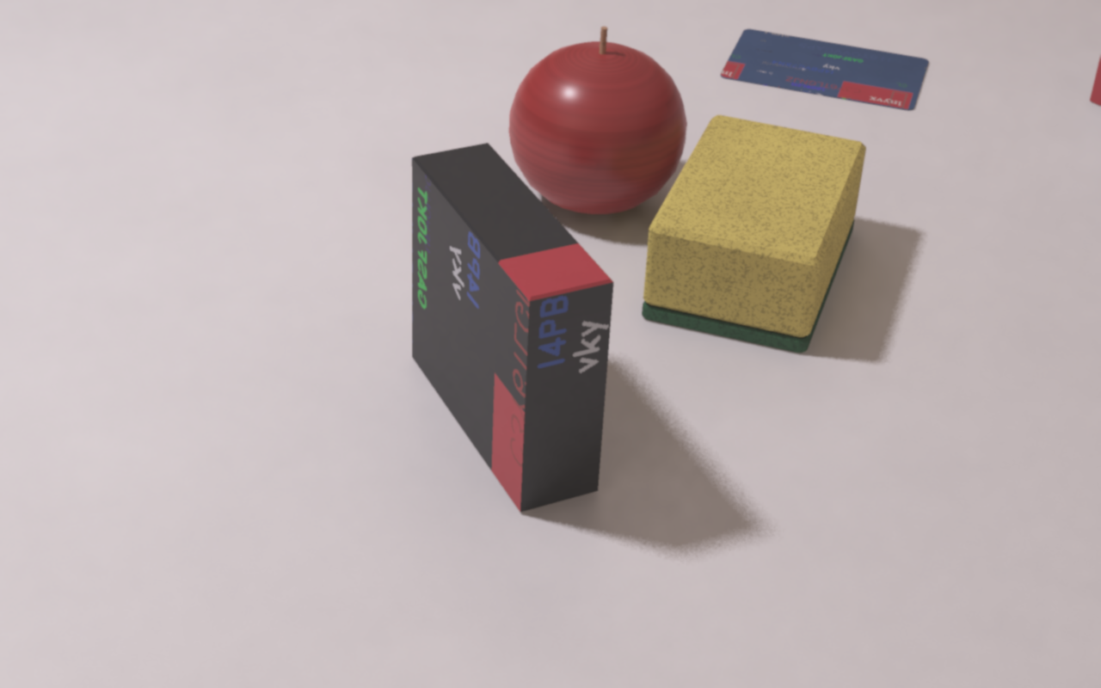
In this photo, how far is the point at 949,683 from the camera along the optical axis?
48.6 centimetres

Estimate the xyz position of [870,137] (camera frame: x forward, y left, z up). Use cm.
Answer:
(74.6, -13.4, 8.7)

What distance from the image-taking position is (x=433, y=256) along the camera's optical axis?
558 mm

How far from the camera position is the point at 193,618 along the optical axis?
1.621 feet

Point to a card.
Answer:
(827, 69)

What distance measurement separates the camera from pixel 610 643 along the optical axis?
493mm

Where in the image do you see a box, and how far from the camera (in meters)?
(509,324), 0.510 meters

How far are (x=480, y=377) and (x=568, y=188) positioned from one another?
13.5 centimetres

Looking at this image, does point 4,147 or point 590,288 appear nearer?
point 590,288

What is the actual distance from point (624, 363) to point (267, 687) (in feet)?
0.61

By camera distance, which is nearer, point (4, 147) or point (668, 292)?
point (668, 292)

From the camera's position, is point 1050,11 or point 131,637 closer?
point 131,637

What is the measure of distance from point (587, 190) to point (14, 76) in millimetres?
269

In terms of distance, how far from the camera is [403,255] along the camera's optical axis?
2.145 ft

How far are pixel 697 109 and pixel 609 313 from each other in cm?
27.2

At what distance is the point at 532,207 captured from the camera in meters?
0.53

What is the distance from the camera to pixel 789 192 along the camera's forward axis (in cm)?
62.7

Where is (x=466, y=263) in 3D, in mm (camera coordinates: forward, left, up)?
(532, 25, 24)

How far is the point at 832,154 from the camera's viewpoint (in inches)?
25.66
